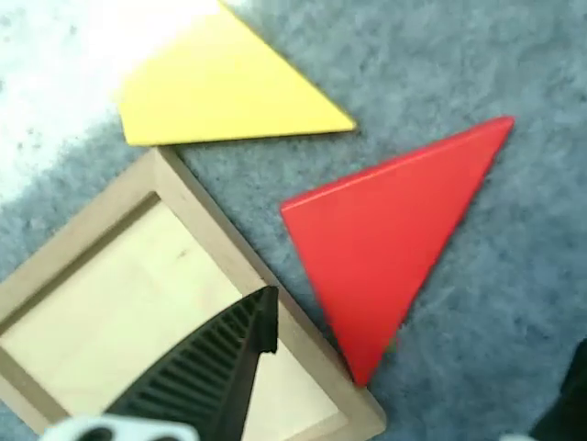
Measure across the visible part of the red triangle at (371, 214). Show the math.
True size ≈ 4.0 cm
Edges: (323, 186), (440, 254)
Size in the image = √((440 - 323)² + (254 - 186)²) = 135 px
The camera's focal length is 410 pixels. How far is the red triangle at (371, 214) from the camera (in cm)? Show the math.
Distance = focal length × true size / size in the image = 410 × 4.0 / 135 = 12.1 cm
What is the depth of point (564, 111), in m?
0.114
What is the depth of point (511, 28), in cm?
11.0
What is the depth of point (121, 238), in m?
0.143
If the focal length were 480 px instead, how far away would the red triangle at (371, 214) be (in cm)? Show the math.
Distance = focal length × true size / size in the image = 480 × 4.0 / 135 = 14.2 cm
